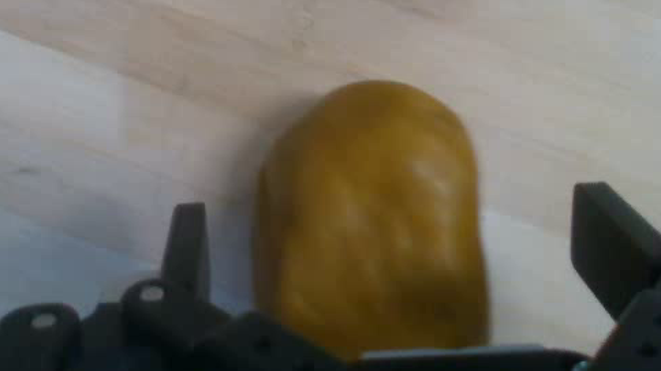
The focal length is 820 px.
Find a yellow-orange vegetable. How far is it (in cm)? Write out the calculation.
Location: (373, 213)
Endpoints: (254, 230), (479, 210)
Size in pixels = sqrt((479 - 254)^2 + (230 - 210)^2) = 226 px
Real size ≈ 5.5 cm
Depth = focal length * real size / size in pixels = 820 * 5.5 / 226 = 20.0 cm
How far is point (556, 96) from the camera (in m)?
0.245
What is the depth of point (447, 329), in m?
0.181
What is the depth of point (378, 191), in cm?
18.7
